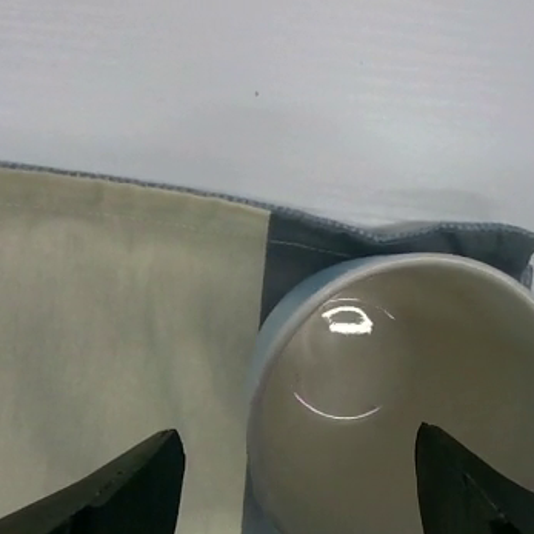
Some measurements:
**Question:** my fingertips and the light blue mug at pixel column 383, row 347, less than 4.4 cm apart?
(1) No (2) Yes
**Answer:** 1

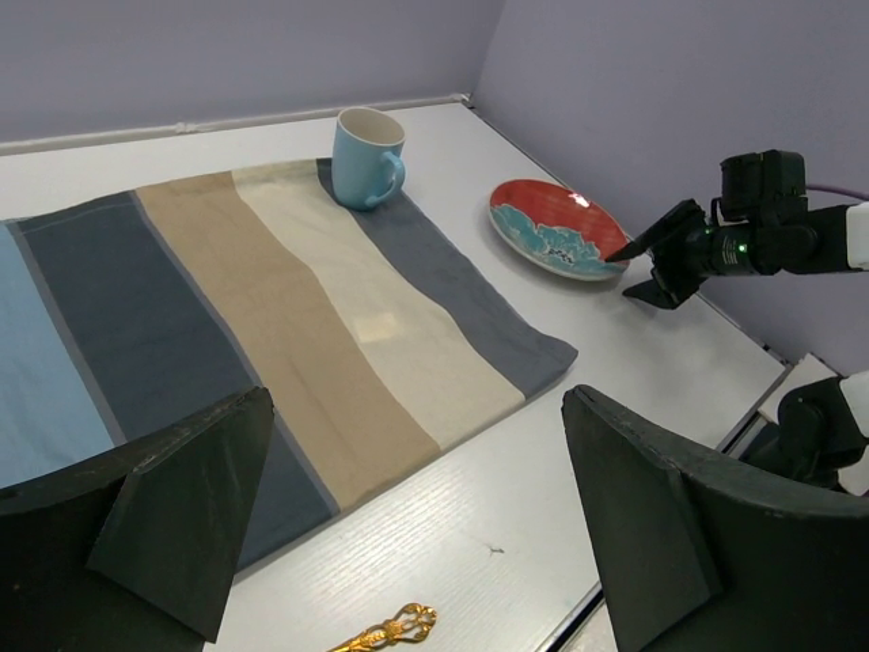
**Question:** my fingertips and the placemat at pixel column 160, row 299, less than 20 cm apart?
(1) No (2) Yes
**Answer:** 1

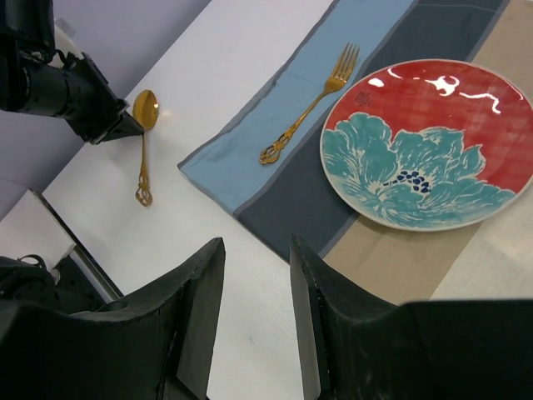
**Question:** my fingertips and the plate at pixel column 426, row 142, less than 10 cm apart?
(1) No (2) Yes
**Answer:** 1

